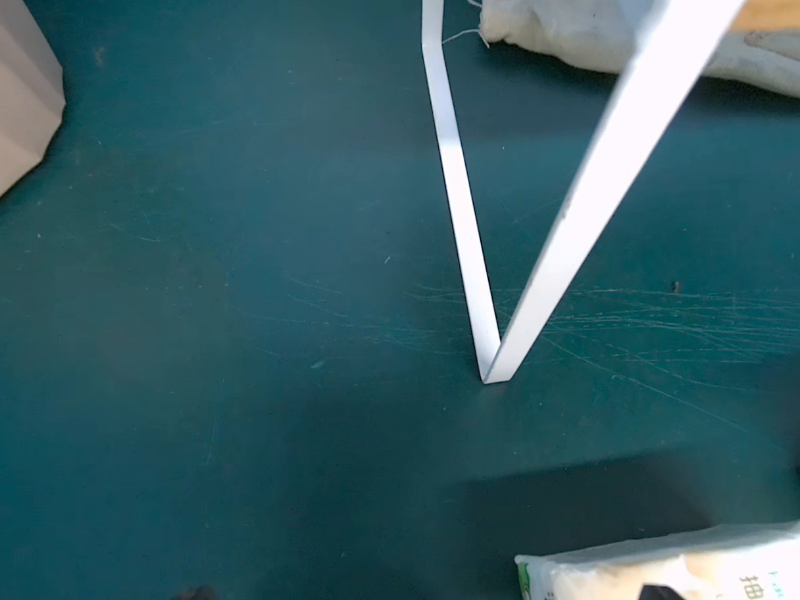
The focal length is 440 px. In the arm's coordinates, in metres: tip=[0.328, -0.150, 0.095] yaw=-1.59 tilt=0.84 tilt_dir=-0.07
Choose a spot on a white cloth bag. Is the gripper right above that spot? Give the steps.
White cloth bag: pixel (573, 12)
Spot straight below the gripper: (418, 551)
Gap right in the picture ≈ 0.084 m
Gap up in the picture ≈ 0.254 m
Picture right, in the arm's axes = (cos(yaw), sin(yaw)) = (cos(-1.59), sin(-1.59)) = (-0.019, -1.000)
Picture up, in the arm's axes = (-sin(yaw), cos(yaw)) = (1.000, -0.019)
Move = gap right * picture right + gap up * picture up = 0.084 * (-0.019, -1.000) + 0.254 * (1.000, -0.019) = (0.252, -0.089) m
Target = tip + move = (0.328, -0.150) + (0.252, -0.089) = (0.580, -0.239) m
Length of the move = sqrt(0.252^2 + (-0.089)^2) = 0.267 m
Lined up (within 0.02 m)? 0.267 >= 0.02, so no
